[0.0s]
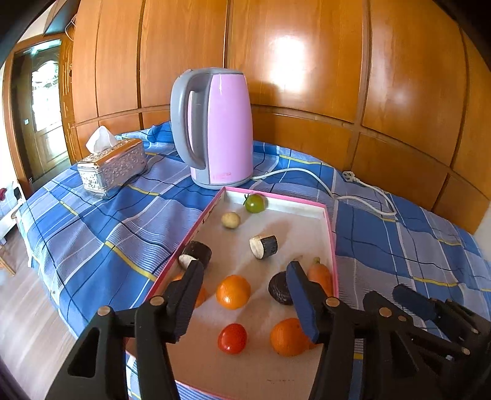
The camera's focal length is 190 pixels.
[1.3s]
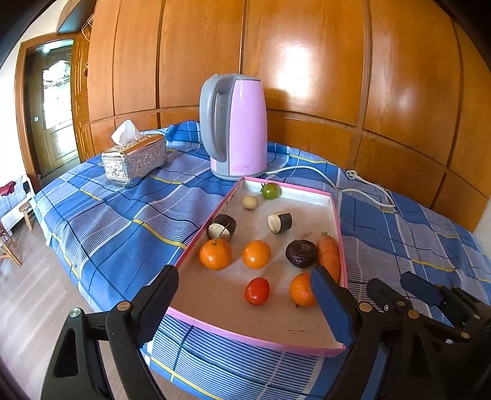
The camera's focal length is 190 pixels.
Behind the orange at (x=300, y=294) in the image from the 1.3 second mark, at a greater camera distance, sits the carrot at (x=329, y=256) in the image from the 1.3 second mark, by 4.4 centimeters.
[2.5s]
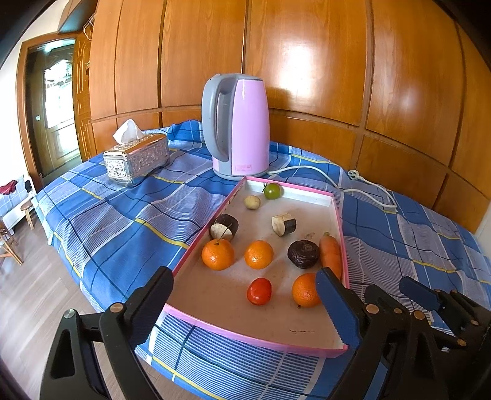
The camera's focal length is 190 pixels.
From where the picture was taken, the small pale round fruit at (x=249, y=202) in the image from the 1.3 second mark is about 32.7 centimeters away.
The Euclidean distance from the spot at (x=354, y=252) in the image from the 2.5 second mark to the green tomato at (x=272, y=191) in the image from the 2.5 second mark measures 18.7 centimeters.
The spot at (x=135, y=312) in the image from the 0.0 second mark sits 6.9 centimeters from the camera.
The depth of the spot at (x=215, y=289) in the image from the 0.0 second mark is 20.4 centimeters.
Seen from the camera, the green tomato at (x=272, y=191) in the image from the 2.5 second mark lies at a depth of 35.4 centimeters.
